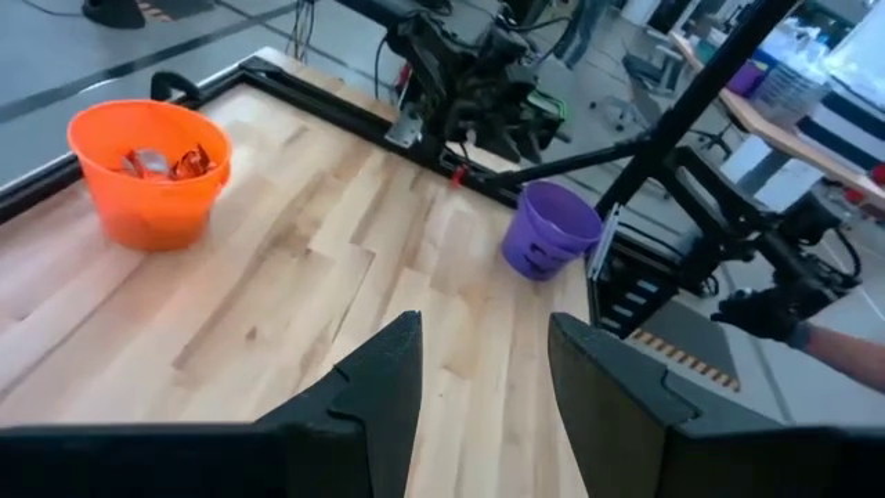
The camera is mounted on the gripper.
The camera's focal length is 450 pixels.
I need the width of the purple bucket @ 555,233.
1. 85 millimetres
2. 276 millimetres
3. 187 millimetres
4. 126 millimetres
4
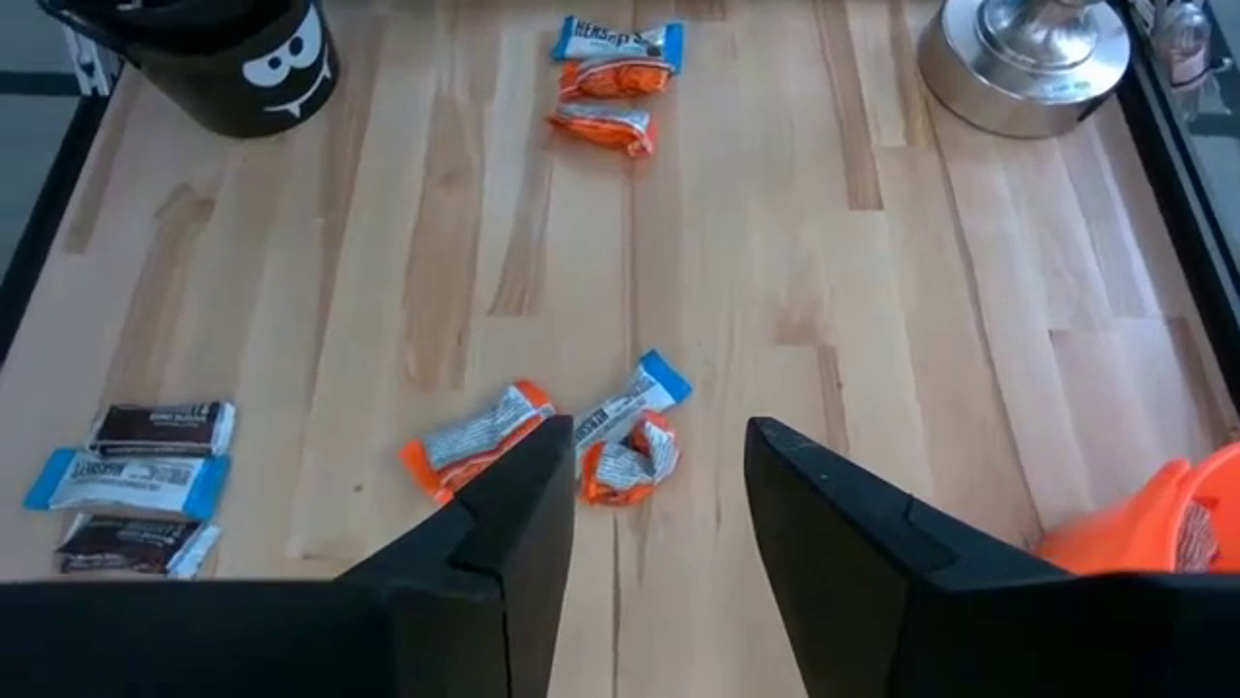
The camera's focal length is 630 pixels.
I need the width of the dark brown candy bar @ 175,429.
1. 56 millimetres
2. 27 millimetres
2
